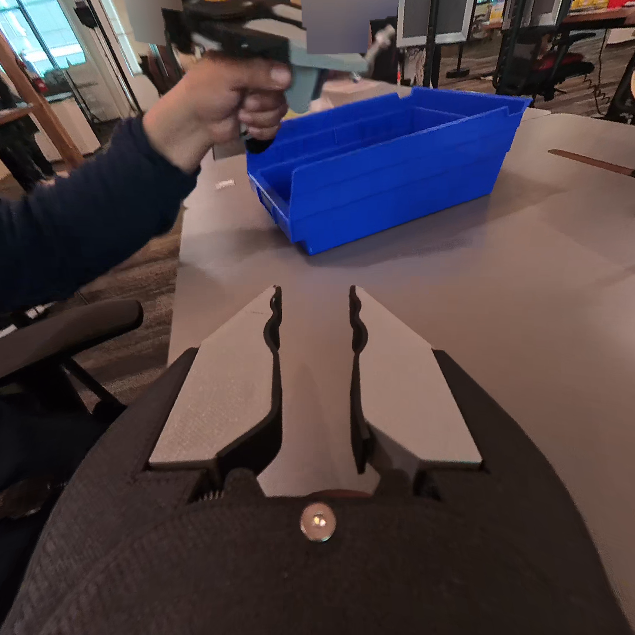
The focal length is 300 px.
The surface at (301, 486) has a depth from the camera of 176 mm.
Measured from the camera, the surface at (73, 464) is 273 mm away.
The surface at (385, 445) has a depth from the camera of 67 mm.
